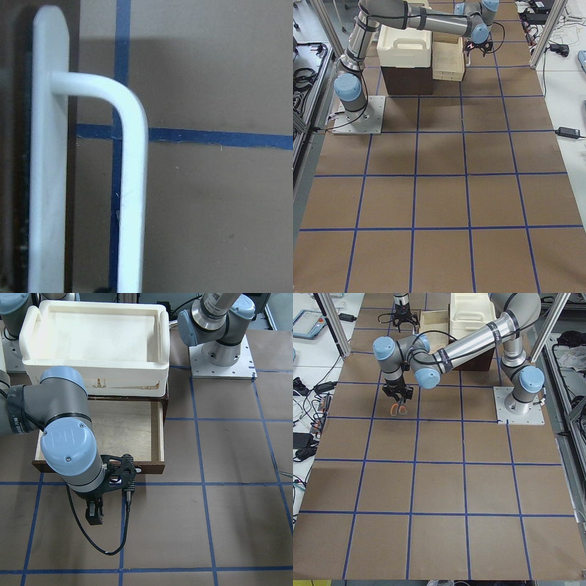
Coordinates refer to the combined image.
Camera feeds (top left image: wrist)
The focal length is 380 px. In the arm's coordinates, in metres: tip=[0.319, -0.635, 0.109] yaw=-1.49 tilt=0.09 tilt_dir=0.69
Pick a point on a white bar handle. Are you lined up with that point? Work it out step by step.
White bar handle: pixel (131, 202)
Spot straight below the gripper: (231, 231)
Error right in the picture ≈ -0.034 m
Error up in the picture ≈ 0.043 m
Picture right, in the arm's axes = (cos(yaw), sin(yaw)) = (cos(-1.49), sin(-1.49)) = (0.081, -0.997)
Picture up, in the arm's axes = (-sin(yaw), cos(yaw)) = (0.997, 0.081)
Move = error right × picture right + error up × picture up = -0.034 × (0.081, -0.997) + 0.043 × (0.997, 0.081) = (0.040, 0.037) m
Target = tip + move = (0.319, -0.635) + (0.040, 0.037) = (0.359, -0.598) m
Distance to move = √(0.040² + 0.037²) = 0.054 m
Lined up (within 0.02 m)? 0.054 ≥ 0.02, so no
